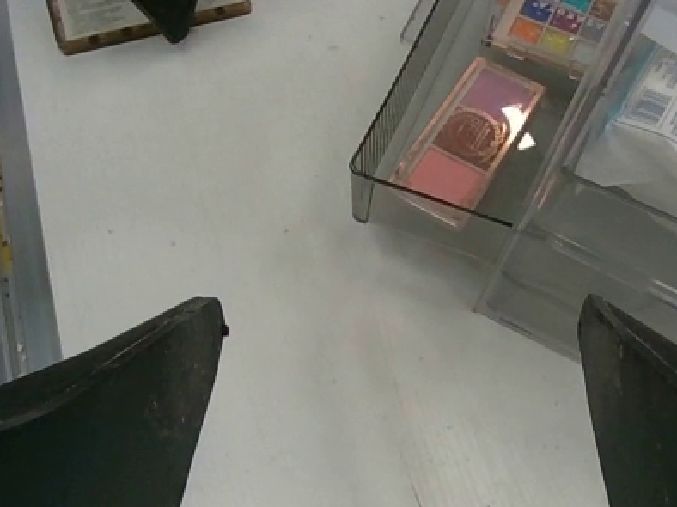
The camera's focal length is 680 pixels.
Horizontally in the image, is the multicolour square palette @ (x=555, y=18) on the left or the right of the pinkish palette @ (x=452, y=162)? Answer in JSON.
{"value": "right"}
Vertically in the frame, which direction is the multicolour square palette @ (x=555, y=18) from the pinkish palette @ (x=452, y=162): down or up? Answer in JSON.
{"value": "up"}
